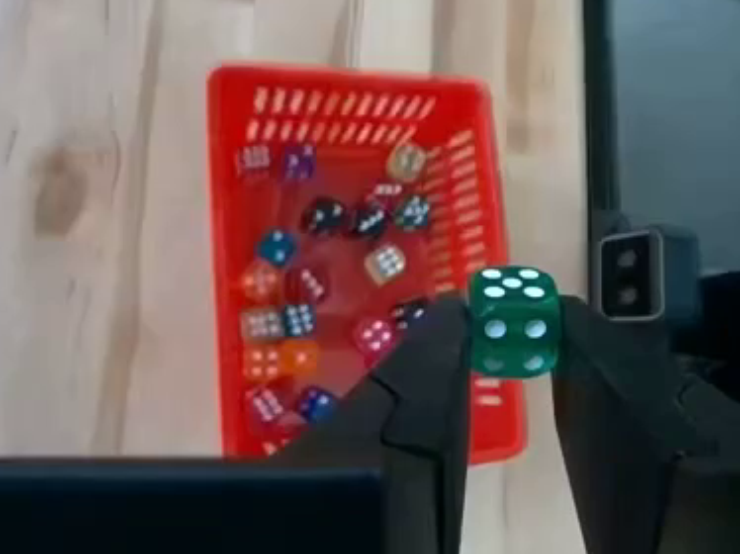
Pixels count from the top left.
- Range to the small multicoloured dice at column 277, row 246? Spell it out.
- Twenty-seven centimetres.
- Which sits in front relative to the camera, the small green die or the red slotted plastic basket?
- The small green die.
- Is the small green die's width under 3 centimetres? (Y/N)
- Y.
